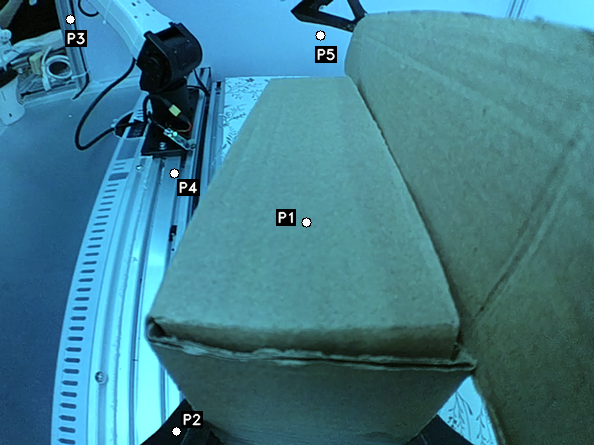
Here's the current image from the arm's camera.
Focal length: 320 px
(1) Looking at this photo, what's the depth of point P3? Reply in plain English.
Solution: The camera is 434 millimetres from point P3.
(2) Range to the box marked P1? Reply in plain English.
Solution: 62 millimetres or so.
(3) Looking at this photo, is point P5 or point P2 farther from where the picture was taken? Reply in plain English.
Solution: My answer is point P5.
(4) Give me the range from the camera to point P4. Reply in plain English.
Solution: Depth: 393 millimetres.
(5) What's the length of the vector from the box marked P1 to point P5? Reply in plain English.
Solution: Straight line: 663 millimetres.
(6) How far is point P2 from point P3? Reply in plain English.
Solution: I'd say 733 millimetres.
